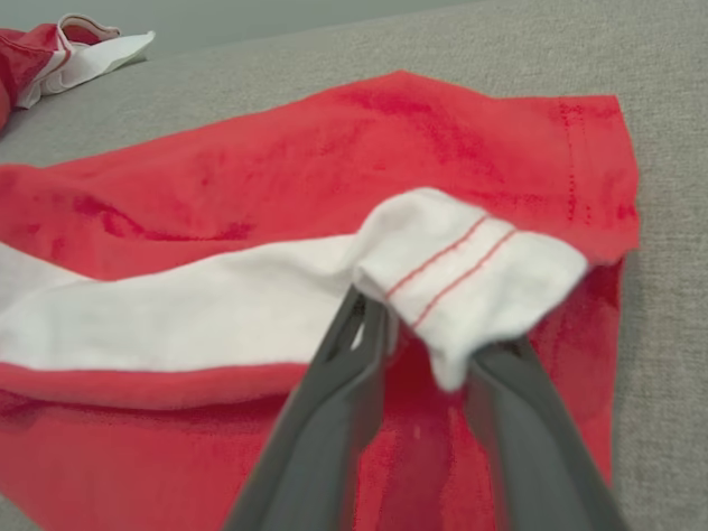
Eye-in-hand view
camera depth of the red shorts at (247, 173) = 7 inches
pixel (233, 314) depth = 5 inches
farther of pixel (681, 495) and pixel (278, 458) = Pixel (681, 495)
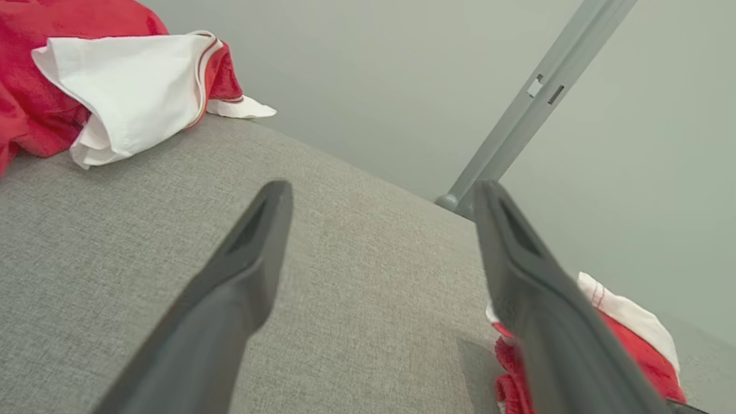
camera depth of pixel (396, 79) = 28 inches
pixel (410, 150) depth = 31 inches
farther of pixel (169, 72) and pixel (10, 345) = Pixel (169, 72)
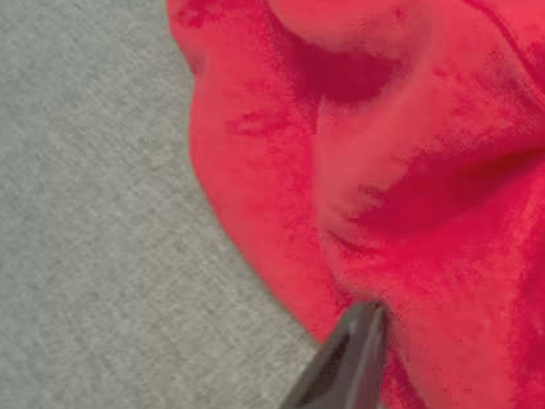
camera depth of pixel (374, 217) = 4 inches
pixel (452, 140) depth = 4 inches
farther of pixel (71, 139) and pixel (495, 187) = Pixel (71, 139)
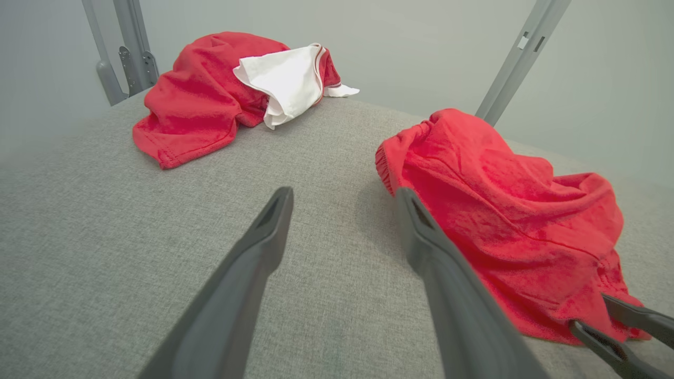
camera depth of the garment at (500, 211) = 7 inches
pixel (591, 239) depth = 7 inches
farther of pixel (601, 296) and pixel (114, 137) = Pixel (114, 137)
